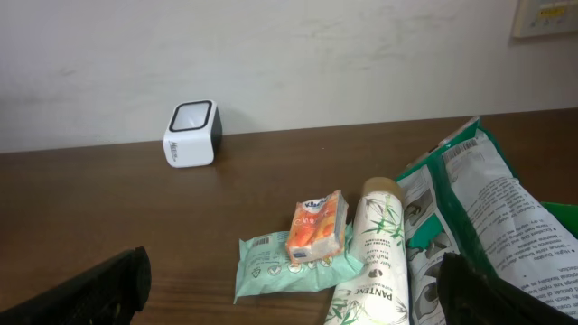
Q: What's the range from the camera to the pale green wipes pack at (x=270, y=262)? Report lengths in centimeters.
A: ~27.6 centimeters
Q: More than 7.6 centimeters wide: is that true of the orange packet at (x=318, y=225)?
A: no
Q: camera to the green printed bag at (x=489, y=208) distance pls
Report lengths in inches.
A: ~8.6 inches
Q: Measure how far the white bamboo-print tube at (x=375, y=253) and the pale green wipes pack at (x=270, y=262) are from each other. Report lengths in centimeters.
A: ~9.6 centimeters
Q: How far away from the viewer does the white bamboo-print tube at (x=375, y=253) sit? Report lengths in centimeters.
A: ~25.9 centimeters
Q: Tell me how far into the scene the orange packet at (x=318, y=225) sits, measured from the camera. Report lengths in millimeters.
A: ~268 millimeters
